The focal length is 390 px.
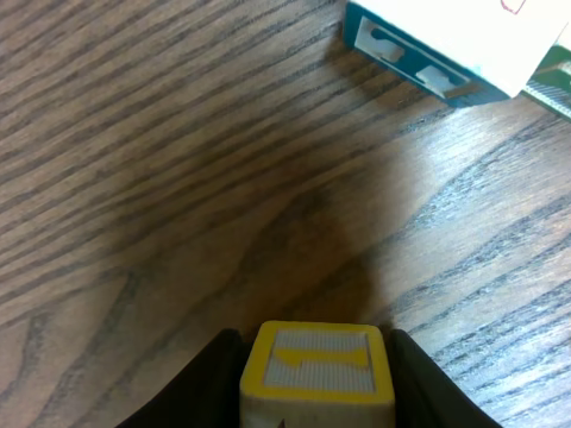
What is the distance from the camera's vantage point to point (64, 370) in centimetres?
11.3

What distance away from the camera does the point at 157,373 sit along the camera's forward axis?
0.109 metres

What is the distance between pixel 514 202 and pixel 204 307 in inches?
3.17

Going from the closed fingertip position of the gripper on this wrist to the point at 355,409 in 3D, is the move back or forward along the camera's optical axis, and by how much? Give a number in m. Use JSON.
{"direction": "back", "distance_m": 0.024}

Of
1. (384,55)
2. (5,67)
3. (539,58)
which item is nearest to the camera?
(539,58)

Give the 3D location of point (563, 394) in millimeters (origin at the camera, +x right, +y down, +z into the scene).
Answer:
(71, 46, 94)

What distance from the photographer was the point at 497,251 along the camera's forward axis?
89 mm

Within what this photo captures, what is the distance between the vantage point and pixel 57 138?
0.098 m

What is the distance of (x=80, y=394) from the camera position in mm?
114

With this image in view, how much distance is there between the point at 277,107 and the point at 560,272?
3.05 inches

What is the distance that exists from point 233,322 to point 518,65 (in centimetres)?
8.4

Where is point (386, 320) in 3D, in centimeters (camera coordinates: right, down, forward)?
(2.6, 2.7, 9.6)

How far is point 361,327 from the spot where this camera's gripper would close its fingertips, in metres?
0.016

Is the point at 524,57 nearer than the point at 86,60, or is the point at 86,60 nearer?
the point at 524,57

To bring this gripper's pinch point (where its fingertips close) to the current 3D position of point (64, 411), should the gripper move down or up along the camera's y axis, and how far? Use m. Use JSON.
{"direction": "down", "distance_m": 0.025}

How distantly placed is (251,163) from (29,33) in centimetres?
6.0

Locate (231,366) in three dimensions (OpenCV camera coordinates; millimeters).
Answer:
(-11, 32, 80)

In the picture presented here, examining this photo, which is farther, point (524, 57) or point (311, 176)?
point (311, 176)

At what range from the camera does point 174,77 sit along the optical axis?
91mm

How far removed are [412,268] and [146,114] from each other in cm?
7.4

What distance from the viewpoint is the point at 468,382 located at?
9.7 cm

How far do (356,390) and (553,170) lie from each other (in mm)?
65

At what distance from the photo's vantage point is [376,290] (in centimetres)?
9.5

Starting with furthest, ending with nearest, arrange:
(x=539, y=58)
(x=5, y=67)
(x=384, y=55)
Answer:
(x=5, y=67)
(x=384, y=55)
(x=539, y=58)

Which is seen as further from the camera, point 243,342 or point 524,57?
point 243,342

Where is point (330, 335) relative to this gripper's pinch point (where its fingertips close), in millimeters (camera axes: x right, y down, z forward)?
(7, -5, -2)

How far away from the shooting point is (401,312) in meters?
0.095
